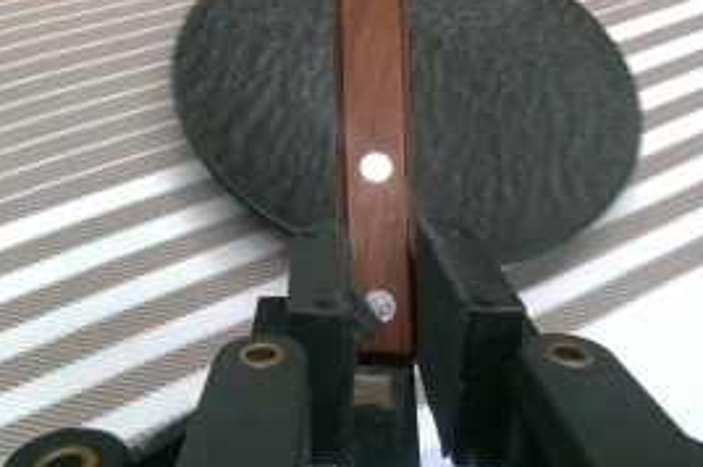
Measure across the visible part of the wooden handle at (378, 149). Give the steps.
Actual size ≈ 1.2 cm
Opposite edges: (341, 151), (409, 149)
Size in the image = √((409 − 341)² + (151 − 149)²) = 68 px
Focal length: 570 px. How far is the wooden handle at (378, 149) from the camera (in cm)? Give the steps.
Depth = focal length × actual size / size in the image = 570 × 1.2 / 68 = 10.1 cm
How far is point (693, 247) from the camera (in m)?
0.245
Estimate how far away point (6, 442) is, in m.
0.186
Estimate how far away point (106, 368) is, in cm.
20.0
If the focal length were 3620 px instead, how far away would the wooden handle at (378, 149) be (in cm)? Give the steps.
Depth = focal length × actual size / size in the image = 3620 × 1.2 / 68 = 63.9 cm
